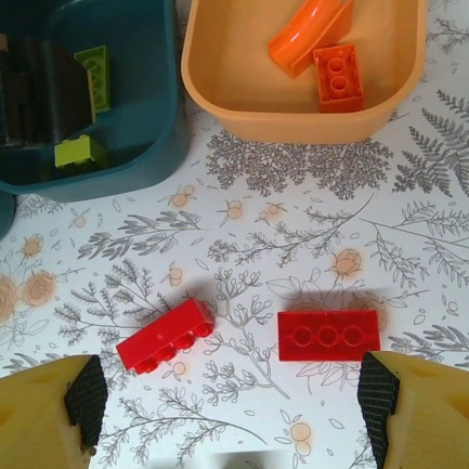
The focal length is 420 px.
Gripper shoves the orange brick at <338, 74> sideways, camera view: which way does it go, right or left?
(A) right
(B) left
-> (A) right
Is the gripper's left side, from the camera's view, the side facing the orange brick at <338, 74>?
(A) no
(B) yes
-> (A) no
